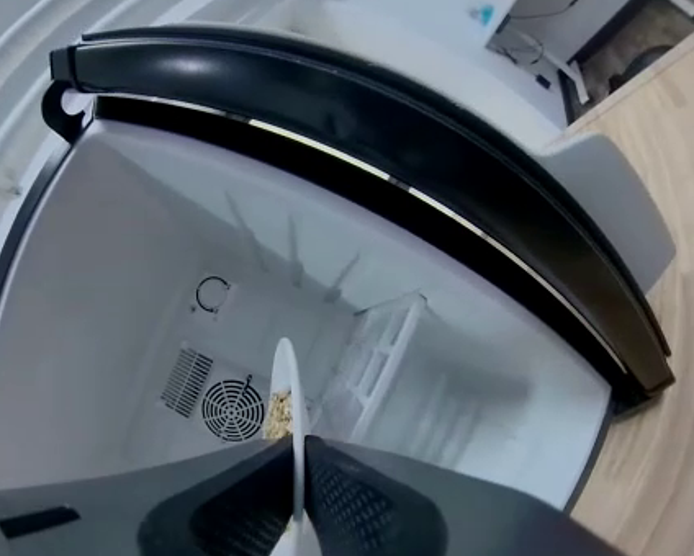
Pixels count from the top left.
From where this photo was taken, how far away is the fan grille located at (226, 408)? about 254 mm
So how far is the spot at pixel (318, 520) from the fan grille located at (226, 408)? about 231 mm
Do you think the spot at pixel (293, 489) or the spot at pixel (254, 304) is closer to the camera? the spot at pixel (293, 489)
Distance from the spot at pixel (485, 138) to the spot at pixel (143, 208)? about 226 mm
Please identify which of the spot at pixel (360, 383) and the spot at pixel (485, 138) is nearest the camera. the spot at pixel (485, 138)
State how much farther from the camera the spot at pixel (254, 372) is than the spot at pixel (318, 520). about 198 mm
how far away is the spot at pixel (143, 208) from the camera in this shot about 160 mm
